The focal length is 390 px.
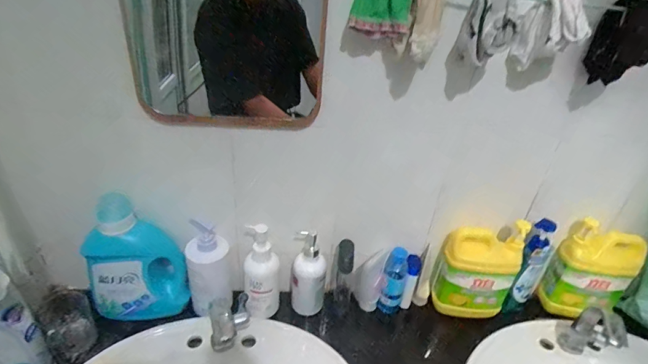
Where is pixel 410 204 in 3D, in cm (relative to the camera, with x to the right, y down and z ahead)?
(17.7, 4.5, 78.0)

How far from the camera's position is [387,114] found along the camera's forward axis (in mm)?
673

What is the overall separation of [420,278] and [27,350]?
0.728 m

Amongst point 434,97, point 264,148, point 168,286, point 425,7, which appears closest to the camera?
point 425,7

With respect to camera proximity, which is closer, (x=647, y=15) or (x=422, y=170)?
(x=647, y=15)

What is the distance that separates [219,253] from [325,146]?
293mm

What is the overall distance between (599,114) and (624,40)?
0.145 m

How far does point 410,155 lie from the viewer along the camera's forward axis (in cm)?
72.7

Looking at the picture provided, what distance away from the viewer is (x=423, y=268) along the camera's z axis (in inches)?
32.89

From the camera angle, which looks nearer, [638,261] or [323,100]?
[323,100]

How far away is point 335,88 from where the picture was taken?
64.0cm

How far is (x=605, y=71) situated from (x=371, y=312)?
62.9cm

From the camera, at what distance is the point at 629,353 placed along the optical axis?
30.46 inches

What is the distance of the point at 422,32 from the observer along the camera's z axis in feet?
1.697

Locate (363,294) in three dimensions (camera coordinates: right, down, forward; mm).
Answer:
(86, 241, 828)

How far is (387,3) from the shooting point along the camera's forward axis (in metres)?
0.533

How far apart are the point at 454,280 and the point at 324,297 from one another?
0.900 feet

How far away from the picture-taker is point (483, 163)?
729mm

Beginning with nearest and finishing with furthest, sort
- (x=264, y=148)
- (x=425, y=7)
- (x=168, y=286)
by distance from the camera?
(x=425, y=7) < (x=264, y=148) < (x=168, y=286)

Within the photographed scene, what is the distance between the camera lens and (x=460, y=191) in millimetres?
759

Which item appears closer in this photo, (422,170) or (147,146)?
(147,146)

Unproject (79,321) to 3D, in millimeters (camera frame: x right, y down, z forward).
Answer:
(-449, 255, 709)

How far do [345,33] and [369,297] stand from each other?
53.9cm
